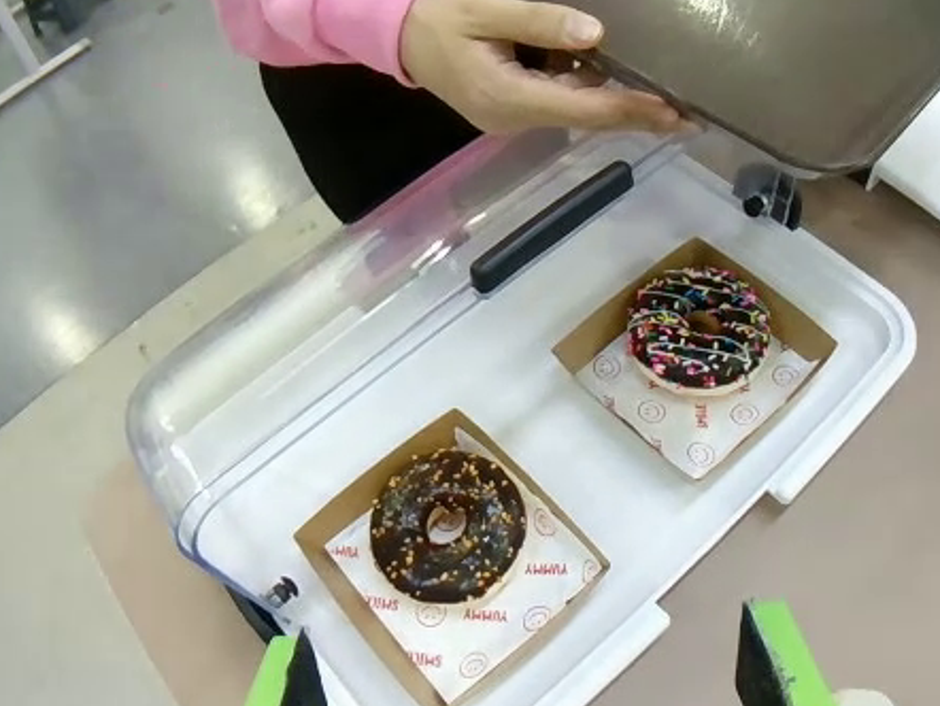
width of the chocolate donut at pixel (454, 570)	9.0 cm
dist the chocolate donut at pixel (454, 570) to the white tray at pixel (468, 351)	16.6 cm
